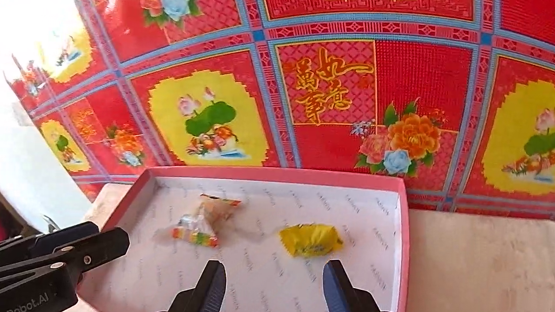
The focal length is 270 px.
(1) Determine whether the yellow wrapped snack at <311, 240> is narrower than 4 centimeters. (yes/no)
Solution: yes
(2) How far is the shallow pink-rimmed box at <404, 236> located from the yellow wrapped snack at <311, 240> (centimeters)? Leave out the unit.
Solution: 6.7
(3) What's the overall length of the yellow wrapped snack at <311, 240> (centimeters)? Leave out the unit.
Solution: 4.4
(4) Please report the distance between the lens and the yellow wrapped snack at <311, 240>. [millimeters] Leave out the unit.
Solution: 192
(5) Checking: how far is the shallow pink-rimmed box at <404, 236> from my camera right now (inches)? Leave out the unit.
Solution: 6.9
